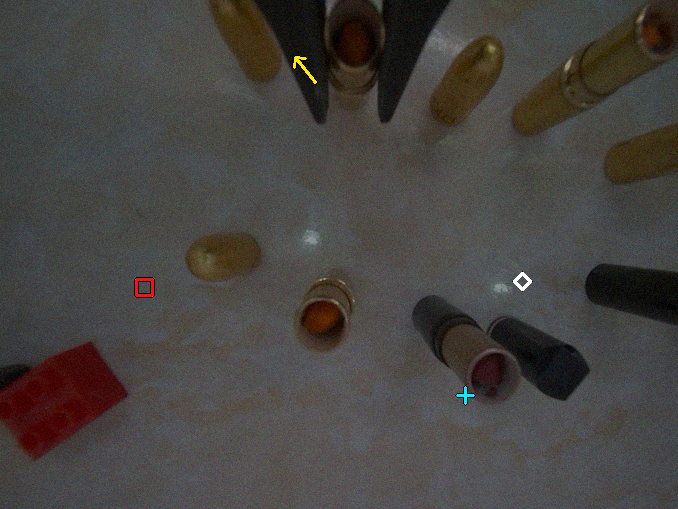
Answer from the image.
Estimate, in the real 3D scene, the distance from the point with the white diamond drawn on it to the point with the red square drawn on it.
~19 centimetres.
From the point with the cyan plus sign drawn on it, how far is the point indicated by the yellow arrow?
~15 centimetres.
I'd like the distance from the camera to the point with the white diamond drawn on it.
~14 centimetres.
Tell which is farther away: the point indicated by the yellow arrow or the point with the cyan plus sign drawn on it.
The point with the cyan plus sign drawn on it.
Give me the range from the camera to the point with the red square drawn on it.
~15 centimetres.
